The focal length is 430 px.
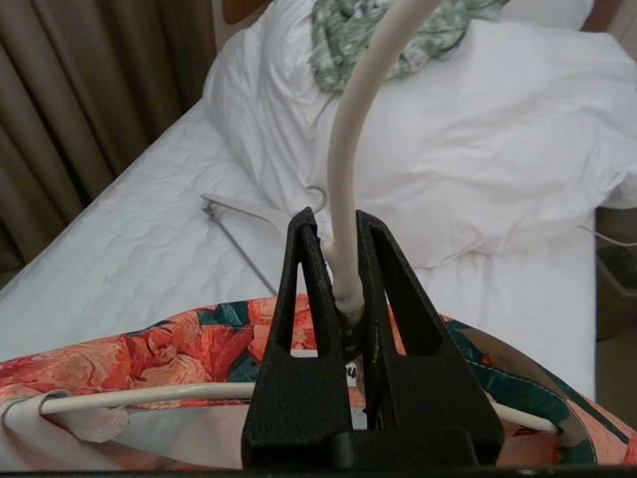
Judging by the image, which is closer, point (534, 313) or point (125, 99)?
point (534, 313)

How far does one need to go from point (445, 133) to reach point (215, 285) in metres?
0.581

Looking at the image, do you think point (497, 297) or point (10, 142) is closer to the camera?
point (497, 297)

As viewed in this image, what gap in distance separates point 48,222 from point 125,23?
799 millimetres

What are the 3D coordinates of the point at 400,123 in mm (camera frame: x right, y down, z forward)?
(165, -232, 862)

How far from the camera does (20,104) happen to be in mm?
1336

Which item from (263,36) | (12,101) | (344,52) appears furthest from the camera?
(12,101)

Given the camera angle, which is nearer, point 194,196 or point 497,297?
point 497,297

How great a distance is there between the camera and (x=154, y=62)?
172.5 centimetres

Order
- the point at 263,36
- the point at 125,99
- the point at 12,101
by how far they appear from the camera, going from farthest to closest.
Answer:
the point at 125,99 → the point at 12,101 → the point at 263,36

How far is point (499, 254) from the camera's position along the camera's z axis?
38.71 inches

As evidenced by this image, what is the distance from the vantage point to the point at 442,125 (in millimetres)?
861

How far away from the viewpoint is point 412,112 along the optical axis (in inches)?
33.93

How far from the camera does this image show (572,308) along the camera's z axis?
0.910m

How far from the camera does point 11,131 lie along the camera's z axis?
4.453ft

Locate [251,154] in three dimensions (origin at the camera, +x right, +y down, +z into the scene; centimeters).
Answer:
(-17.1, -21.5, 108.1)

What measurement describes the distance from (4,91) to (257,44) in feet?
2.755

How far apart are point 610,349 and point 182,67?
1.984 meters

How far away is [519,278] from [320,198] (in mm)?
475

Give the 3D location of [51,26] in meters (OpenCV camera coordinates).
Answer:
(-0.875, -0.695, 1.364)

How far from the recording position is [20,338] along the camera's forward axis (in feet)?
2.725

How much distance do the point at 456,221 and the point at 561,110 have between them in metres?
0.318

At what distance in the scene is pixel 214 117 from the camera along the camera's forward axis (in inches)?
48.15
